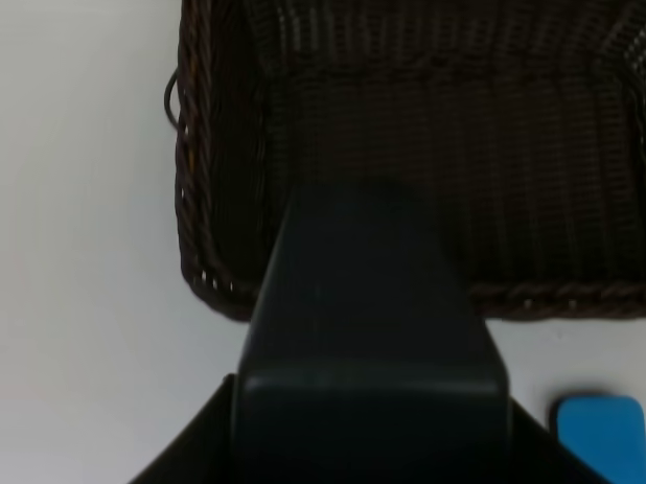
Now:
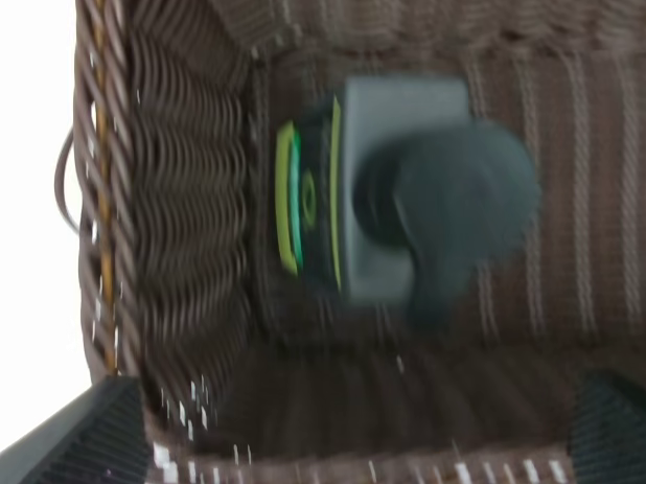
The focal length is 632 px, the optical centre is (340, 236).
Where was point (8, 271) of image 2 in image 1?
[92, 216]
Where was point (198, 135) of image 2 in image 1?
[238, 107]
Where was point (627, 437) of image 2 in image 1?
on the gripper
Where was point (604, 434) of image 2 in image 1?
on the gripper
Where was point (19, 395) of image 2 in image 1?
[91, 308]
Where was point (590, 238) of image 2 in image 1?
[502, 194]
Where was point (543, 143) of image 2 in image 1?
[465, 133]
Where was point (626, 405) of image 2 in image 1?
on the gripper
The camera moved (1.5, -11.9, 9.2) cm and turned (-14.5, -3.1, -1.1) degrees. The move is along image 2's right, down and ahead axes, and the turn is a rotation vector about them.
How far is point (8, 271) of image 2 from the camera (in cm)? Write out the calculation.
Match in image 1: (92, 216)
Lens distortion: small
Without the rotation = (92, 216) rotated by (14.5, 3.1, 1.1) degrees = (123, 48)
Disparity in y = 48 - 271 = -223 px
Pixels from centre = 48 - 236 = -188 px
Depth = (focal length * move down - pixels from centre * move ahead) / disparity = (632 * (-11.9) - (-188) * 9.2) / (-223) = (-7520.8 - (-1729.6)) / (-223) = -5791.2 / (-223) = 26.0 cm
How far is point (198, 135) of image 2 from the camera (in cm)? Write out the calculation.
Match in image 1: (238, 107)
Lens distortion: small
Without the rotation = (238, 107) rotated by (14.5, 3.1, 1.1) degrees = (270, -73)
Disparity in y = -73 - 135 = -208 px
Pixels from centre = -73 - 236 = -309 px
Depth = (focal length * move down - pixels from centre * move ahead) / disparity = (632 * (-11.9) - (-309) * 9.2) / (-208) = (-7520.8 - (-2842.8)) / (-208) = -4678 / (-208) = 22.5 cm
